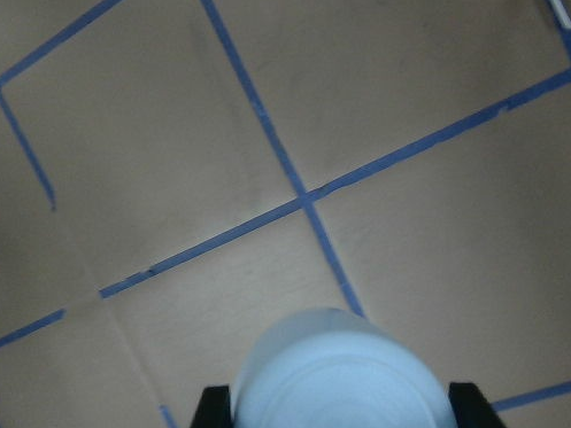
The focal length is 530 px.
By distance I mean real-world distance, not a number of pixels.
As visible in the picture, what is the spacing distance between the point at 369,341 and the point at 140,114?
41.6cm

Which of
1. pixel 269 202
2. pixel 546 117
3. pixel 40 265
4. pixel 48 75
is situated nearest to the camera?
pixel 546 117

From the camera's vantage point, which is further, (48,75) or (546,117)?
(48,75)

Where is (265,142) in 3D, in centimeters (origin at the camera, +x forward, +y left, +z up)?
(47.5, 1.7, 6.3)

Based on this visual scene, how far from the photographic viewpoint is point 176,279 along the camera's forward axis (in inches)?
21.13

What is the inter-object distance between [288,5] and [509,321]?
32.4cm

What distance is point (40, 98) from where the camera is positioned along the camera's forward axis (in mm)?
533

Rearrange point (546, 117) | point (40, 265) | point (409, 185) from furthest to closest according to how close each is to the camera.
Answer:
point (40, 265) → point (409, 185) → point (546, 117)

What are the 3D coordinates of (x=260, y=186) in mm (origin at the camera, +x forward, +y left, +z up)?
(487, 23, 25)

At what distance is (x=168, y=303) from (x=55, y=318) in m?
0.14

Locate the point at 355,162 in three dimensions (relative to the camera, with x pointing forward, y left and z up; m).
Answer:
(0.456, -0.060, 0.044)

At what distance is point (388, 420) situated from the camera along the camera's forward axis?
135 mm

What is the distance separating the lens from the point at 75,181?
54.4cm

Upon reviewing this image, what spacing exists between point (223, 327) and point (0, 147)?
0.977 feet

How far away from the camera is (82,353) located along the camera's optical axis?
1.954 feet

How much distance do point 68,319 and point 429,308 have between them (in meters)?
0.39

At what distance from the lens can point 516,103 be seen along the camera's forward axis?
16.06 inches

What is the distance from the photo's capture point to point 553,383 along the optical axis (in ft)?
1.48

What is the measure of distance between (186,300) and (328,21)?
0.30 m

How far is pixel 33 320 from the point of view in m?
0.60

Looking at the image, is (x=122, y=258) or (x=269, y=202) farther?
(x=122, y=258)

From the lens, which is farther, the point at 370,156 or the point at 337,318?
the point at 370,156

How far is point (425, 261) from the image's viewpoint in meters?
0.46
